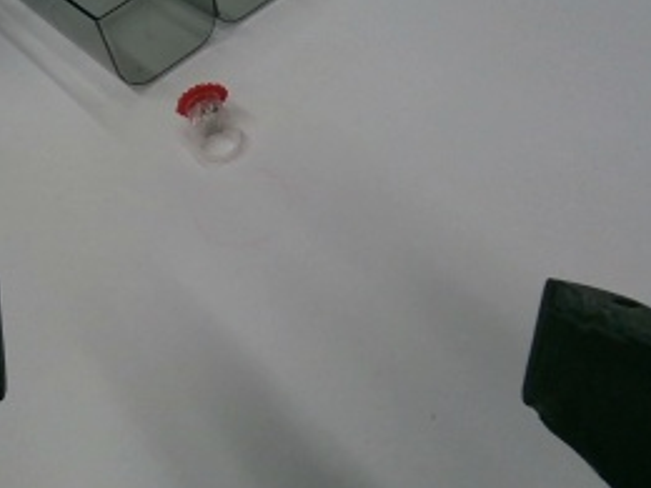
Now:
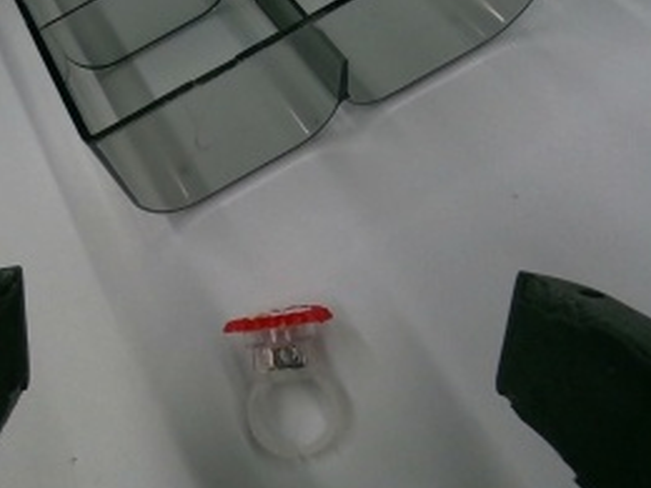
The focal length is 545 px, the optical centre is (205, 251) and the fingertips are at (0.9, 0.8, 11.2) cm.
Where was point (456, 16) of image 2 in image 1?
out of view
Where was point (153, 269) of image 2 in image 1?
[132, 113]
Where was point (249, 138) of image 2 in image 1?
[171, 35]
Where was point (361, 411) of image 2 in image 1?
[252, 138]
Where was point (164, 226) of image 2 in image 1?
[132, 94]
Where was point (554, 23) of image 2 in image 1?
out of view
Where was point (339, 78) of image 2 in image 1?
[211, 2]
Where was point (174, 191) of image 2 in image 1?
[136, 71]
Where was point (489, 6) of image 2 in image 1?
out of view
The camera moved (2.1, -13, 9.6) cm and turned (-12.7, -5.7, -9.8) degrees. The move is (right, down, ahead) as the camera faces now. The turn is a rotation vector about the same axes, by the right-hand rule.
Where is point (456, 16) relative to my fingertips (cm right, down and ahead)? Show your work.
Same point in image 1: out of view, so can't triangulate
Depth ≈ 13.2 cm
Right of the camera = (x - centre x) · depth / focal length = (456 - 205) · 13.2 / 545 = 6.1 cm
Down from the camera = (y - centre y) · depth / focal length = (16 - 251) · 13.2 / 545 = -5.7 cm
Offset = (right, down, depth) - fingertips = (6.1, -5.7, 13.2) - (0.9, 0.8, 11.2) = (5.2, -6.5, 2.0) cm
If I closed now, would that point be between the fingertips? no
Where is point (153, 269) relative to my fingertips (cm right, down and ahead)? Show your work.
Same point in image 1: (132, 113)
Lens distortion: small
Corrected for the turn = (132, 113) rotated by (12.7, 5.7, 9.8) degrees = (220, -31)
Shift in y = -31 - 269 = -300 px
Pixels from centre = -31 - 251 = -282 px
Depth = (focal length · move down - pixels from centre · move ahead) / shift = (545 · (-13) - (-282) · 9.6) / (-300) = (-7085 - (-2707.2)) / (-300) = -4377.8 / (-300) = 14.6 cm
Right of the camera = (x - centre x) · depth / focal length = (153 - 205) · 14.6 / 545 = -1.4 cm
Down from the camera = (y - centre y) · depth / focal length = (269 - 251) · 14.6 / 545 = 0.5 cm
Offset = (right, down, depth) - fingertips = (-1.4, 0.5, 14.6) - (0.9, 0.8, 11.2) = (-2.3, -0.3, 3.4) cm
If I closed now, would that point be between the fingertips? no
